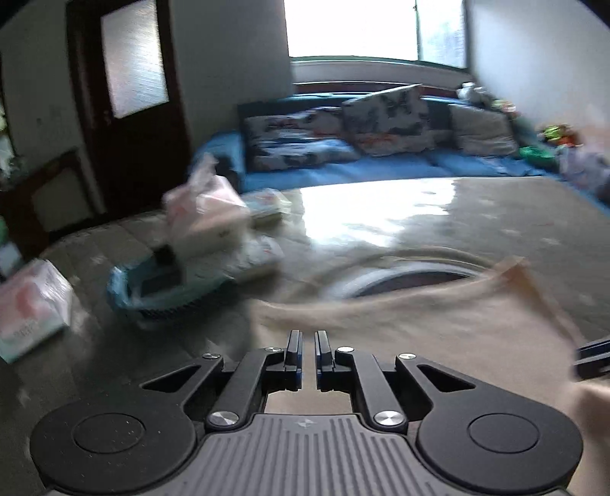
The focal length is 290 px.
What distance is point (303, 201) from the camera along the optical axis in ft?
1.268

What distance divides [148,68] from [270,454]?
2.581 meters

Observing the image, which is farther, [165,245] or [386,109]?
[386,109]

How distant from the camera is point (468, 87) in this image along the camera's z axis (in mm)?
1720

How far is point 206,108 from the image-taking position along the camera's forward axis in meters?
1.619

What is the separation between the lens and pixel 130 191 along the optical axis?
6.362 feet

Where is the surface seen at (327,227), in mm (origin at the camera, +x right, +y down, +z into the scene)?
(23, -50, 327)

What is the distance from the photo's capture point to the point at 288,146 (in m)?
1.512

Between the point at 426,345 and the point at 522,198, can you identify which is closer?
the point at 426,345

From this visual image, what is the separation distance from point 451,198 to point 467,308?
0.771ft

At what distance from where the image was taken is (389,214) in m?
0.346

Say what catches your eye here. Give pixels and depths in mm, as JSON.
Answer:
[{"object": "tray", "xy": [160, 286], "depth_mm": 236}, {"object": "garment", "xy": [438, 343], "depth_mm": 188}, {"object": "tissue pack", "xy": [206, 217], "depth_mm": 256}, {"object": "quilted table", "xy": [495, 213], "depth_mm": 340}, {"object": "sofa", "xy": [381, 168], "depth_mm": 1426}]

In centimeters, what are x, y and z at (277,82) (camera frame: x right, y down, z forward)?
(-20.2, -128.0, 161.1)

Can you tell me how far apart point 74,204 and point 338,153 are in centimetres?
217.9

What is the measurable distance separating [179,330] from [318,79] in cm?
252.8

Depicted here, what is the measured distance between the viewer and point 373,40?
2.006 m

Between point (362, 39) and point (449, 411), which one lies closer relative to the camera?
point (449, 411)

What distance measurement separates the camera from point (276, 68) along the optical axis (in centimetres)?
155.6
